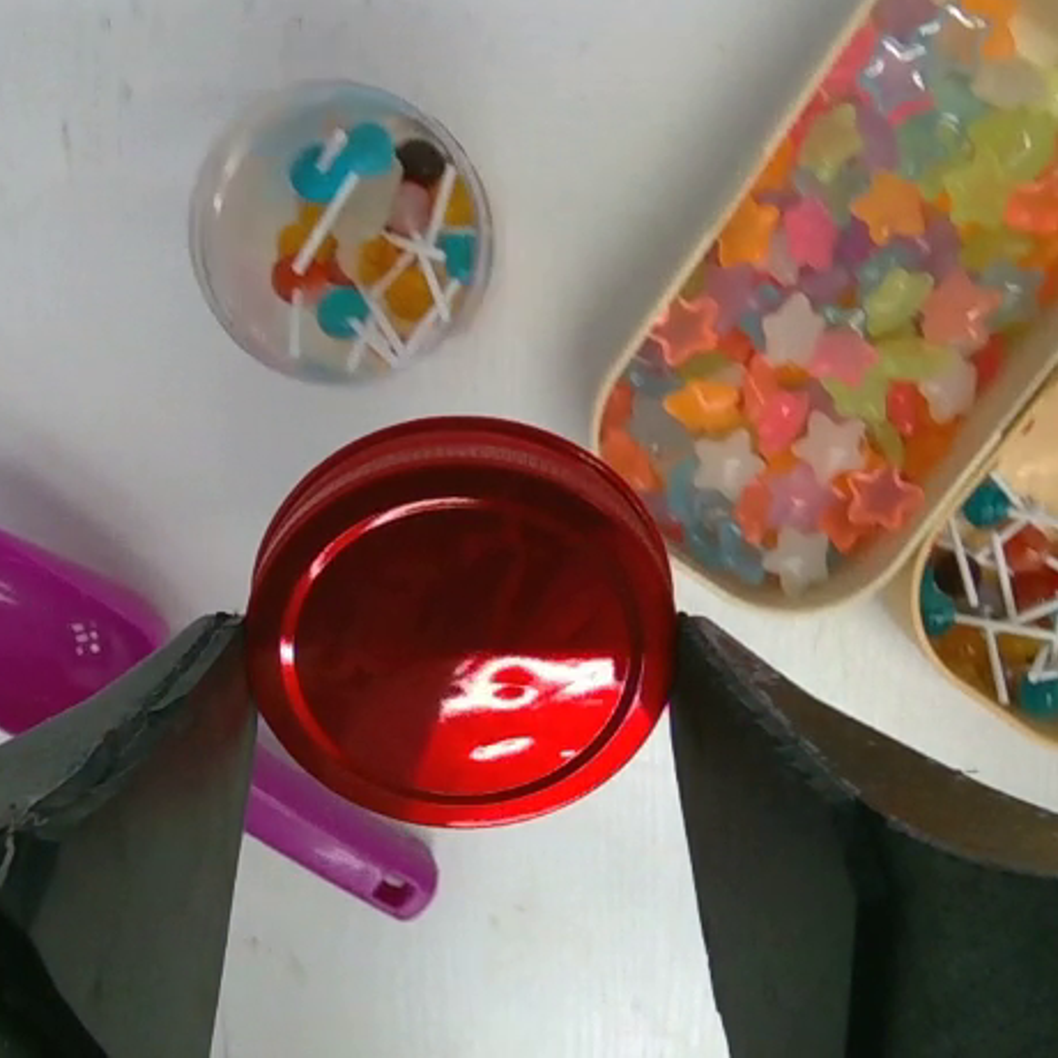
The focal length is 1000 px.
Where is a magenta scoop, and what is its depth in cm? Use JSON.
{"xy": [14, 631], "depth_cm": 32.4}
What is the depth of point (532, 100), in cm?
30.9
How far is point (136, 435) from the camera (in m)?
0.34
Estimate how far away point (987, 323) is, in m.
0.29
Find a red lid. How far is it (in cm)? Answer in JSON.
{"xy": [461, 603], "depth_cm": 14.0}
